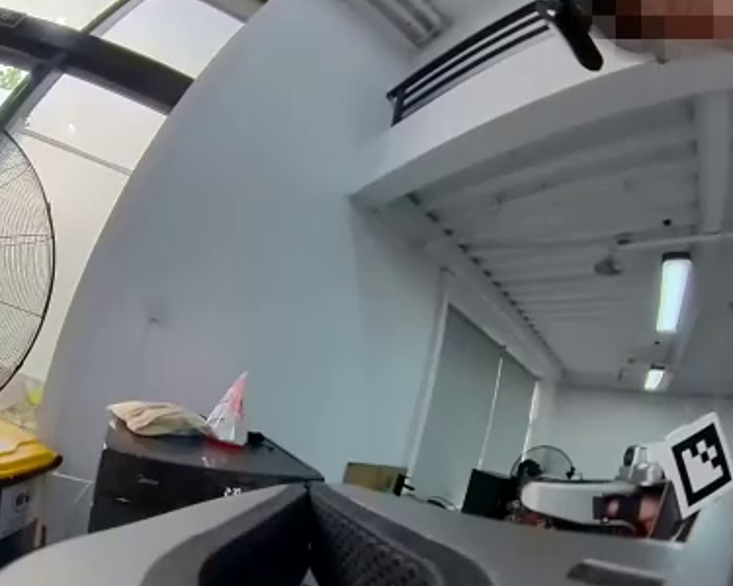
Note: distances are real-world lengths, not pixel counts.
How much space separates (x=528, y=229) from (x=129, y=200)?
2562 mm

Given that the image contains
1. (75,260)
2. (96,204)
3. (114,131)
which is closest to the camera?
(75,260)

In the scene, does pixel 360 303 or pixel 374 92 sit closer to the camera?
pixel 360 303

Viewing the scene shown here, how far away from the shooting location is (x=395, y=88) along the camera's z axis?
2420 mm

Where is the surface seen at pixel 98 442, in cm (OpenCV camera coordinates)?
(-111.4, 60.2, 80.7)

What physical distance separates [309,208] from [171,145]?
83.7 centimetres

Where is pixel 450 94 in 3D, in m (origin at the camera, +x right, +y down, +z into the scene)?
(0.498, -1.114, 1.559)

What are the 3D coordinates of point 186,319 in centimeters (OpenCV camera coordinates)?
(-81.6, 10.0, 118.0)

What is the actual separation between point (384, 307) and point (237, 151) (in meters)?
1.34

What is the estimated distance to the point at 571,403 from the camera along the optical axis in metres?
4.31

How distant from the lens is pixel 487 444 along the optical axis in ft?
10.88

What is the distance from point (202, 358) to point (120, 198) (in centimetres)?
84.7

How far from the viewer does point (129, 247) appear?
1.05 m

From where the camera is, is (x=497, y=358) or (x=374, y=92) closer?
(x=374, y=92)

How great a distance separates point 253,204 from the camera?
149.5cm

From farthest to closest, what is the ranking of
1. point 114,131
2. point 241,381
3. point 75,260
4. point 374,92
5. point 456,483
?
point 456,483 → point 374,92 → point 114,131 → point 75,260 → point 241,381

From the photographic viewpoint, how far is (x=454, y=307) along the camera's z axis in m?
2.88

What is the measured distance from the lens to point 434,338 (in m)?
2.43

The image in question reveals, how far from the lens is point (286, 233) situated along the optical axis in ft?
5.28

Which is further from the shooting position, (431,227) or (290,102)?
(431,227)

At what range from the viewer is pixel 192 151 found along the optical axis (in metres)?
1.30

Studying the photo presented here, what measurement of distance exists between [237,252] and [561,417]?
5.36m

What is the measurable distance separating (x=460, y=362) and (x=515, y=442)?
2254mm
